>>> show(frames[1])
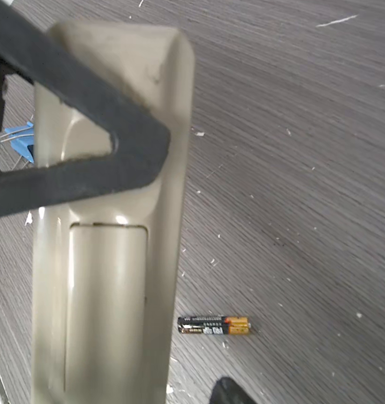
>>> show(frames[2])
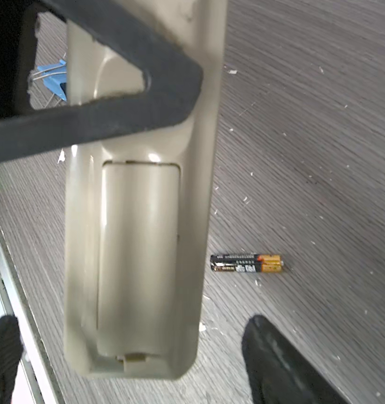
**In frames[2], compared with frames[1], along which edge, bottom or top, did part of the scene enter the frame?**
bottom

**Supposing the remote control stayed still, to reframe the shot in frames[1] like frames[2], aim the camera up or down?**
down

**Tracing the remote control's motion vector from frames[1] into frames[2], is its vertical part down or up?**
up

